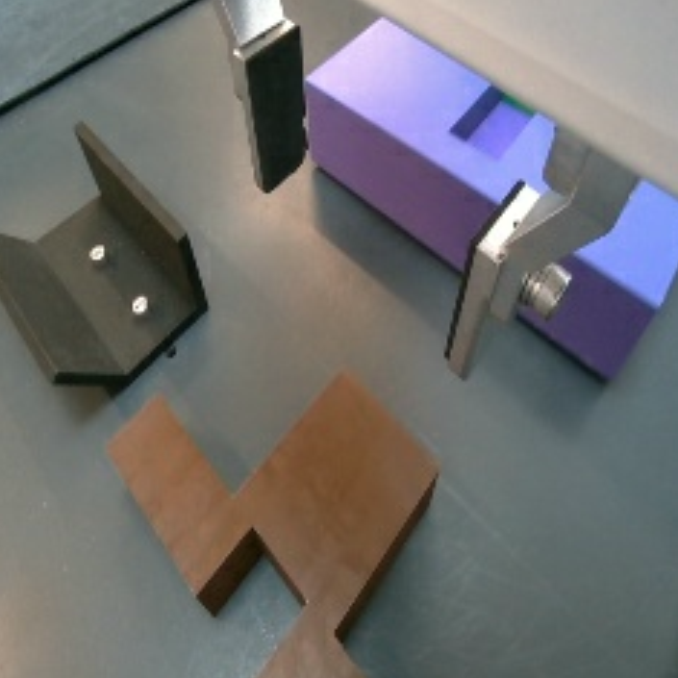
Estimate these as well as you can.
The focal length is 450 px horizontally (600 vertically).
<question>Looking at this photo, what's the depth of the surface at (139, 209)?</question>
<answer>26.3 centimetres</answer>
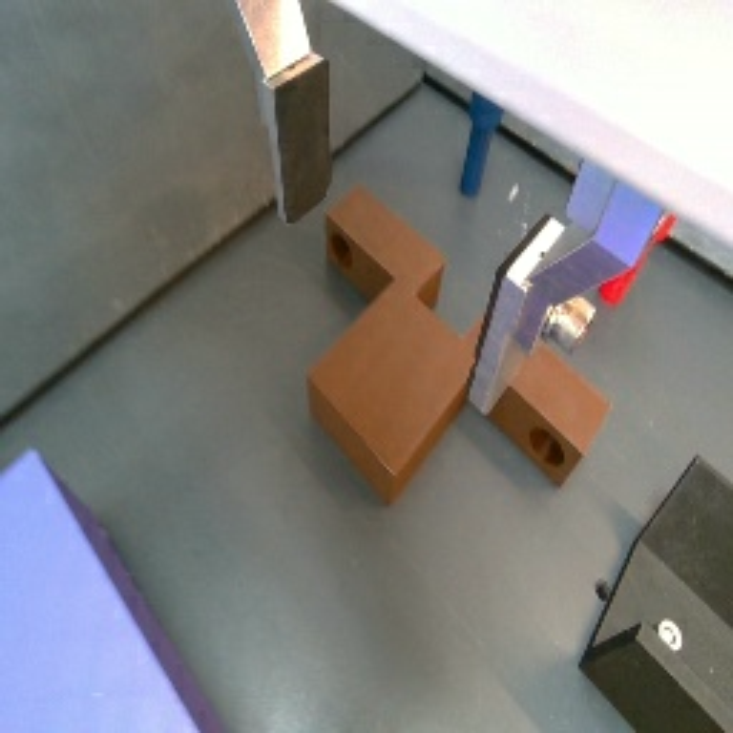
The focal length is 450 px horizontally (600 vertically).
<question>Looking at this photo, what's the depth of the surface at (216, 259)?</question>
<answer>30.1 centimetres</answer>
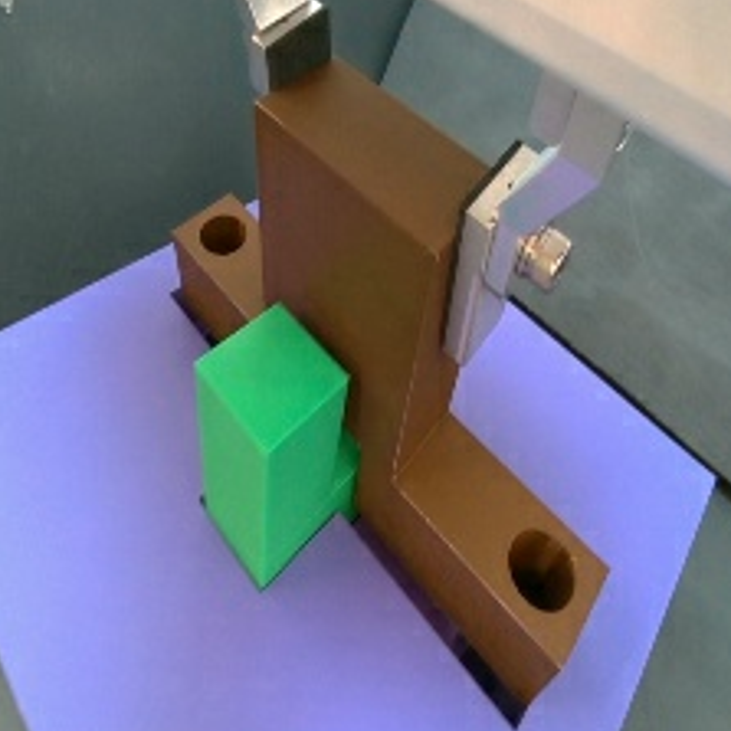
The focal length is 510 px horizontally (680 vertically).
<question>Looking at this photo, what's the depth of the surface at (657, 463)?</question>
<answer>22.0 centimetres</answer>
